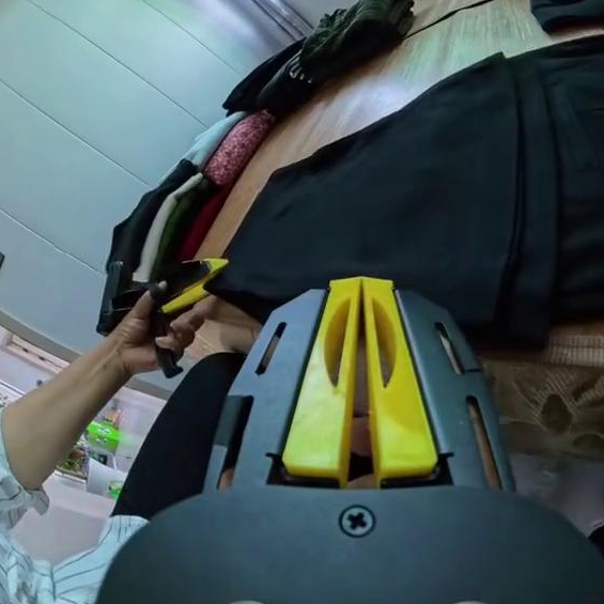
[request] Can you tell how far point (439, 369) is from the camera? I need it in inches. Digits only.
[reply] 2.9
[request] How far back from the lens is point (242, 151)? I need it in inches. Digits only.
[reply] 33.6
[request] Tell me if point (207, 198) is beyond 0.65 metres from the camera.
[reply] Yes.
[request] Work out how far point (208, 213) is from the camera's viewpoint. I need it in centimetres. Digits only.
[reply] 81.8
